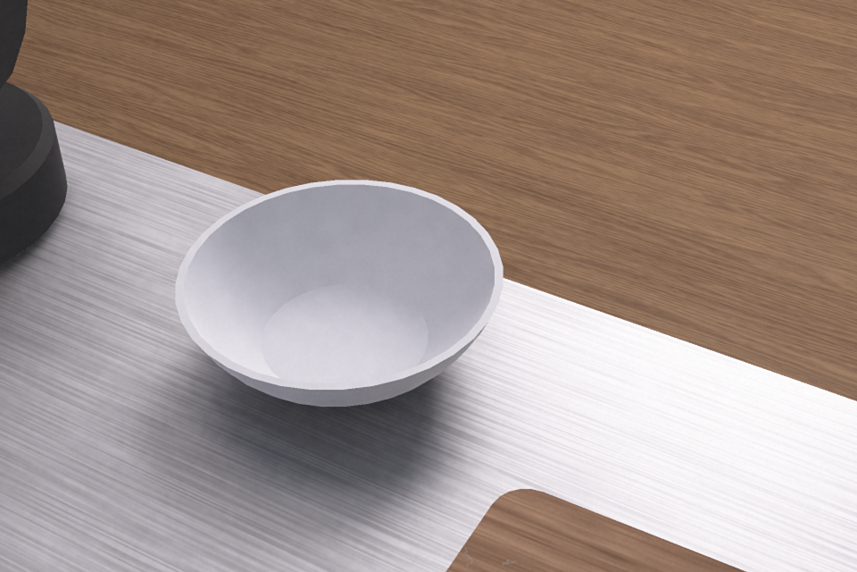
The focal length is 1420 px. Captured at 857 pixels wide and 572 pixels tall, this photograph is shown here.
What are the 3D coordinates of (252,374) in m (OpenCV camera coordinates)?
(-0.057, 0.028, 0.455)

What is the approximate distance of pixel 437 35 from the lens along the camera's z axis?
6.752 feet

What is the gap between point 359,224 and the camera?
1.759 ft

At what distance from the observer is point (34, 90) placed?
77.54 inches

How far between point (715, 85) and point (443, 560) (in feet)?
5.21

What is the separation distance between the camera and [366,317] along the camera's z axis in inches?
20.42

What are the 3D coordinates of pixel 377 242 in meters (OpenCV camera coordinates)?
(-0.019, -0.016, 0.535)

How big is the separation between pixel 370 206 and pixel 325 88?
144.5 centimetres

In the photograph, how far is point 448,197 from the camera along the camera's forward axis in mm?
1754

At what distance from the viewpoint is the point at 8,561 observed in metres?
0.44

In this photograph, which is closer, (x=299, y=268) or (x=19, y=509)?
(x=19, y=509)

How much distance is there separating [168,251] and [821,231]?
49.69 inches

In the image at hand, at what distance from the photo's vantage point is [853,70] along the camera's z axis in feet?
6.42

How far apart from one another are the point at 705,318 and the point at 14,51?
44.73 inches

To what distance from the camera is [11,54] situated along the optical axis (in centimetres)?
53.9

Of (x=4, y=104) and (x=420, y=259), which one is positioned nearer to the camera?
(x=420, y=259)

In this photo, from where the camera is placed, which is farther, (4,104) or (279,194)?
(4,104)
